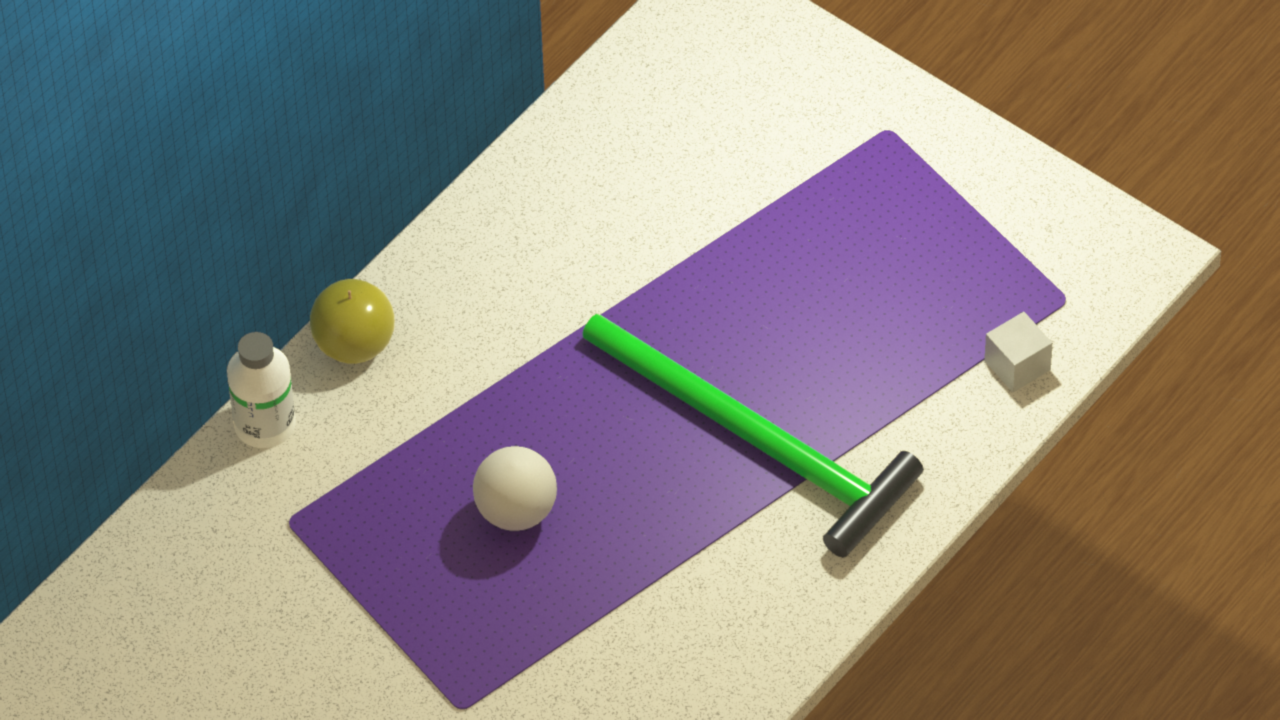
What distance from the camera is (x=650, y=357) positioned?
16.393 feet

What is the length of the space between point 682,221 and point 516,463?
351 mm

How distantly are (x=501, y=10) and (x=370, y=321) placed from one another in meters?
0.66

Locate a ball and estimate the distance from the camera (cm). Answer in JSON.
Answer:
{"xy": [514, 488], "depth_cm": 487.0}

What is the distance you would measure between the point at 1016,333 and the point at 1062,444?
101.6 centimetres

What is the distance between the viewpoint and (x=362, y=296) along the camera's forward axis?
4991 millimetres

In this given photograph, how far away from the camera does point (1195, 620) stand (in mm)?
5862

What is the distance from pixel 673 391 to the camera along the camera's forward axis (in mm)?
4988

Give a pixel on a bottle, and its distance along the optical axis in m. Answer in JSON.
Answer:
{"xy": [261, 392], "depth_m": 4.916}

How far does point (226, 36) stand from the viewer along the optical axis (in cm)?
513.1

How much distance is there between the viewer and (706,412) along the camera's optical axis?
4975 mm

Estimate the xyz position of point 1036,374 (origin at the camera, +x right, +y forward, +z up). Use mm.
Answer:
(347, 5005, -13)

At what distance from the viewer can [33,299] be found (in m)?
5.10

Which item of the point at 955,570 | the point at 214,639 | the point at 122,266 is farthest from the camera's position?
the point at 955,570

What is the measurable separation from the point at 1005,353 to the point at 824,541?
0.787ft

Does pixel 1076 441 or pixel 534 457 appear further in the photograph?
pixel 1076 441

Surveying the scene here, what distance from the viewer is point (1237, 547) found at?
591.3 centimetres

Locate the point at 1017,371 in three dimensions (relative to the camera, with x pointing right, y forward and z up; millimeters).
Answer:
(329, 4980, -10)

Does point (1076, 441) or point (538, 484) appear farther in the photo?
point (1076, 441)
